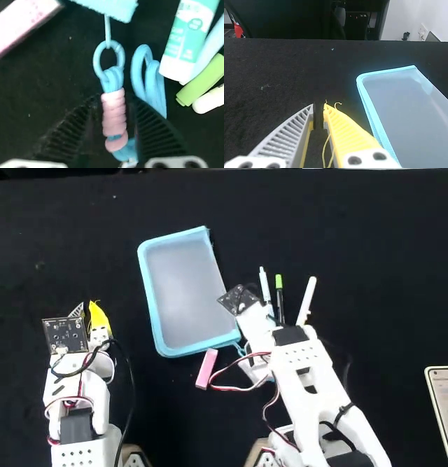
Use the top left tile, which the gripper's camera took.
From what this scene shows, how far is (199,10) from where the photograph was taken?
0.341 feet

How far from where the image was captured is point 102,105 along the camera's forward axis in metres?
0.126

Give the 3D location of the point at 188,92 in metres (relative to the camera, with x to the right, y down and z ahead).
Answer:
(0.051, 0.006, 0.131)

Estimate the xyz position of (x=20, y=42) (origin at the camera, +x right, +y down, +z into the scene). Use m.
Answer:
(-0.059, -0.027, 0.130)

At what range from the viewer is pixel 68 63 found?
0.137 m

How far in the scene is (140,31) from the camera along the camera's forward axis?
0.419 feet

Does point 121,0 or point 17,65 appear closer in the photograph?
point 121,0

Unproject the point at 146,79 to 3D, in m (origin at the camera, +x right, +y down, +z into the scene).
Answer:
(0.022, -0.003, 0.125)

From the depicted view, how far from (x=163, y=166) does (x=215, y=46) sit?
8.1 cm

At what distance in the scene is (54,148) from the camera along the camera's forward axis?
8.9 centimetres

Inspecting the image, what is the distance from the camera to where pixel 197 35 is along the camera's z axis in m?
0.109

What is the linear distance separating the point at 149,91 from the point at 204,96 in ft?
0.137

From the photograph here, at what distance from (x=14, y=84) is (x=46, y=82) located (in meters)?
0.022

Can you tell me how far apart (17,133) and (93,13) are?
109mm

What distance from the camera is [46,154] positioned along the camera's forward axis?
85 millimetres

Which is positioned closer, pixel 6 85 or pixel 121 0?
pixel 121 0

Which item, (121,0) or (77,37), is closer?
(121,0)

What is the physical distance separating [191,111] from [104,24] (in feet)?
0.296

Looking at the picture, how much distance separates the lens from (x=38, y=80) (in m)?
0.142

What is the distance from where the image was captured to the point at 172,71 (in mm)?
119
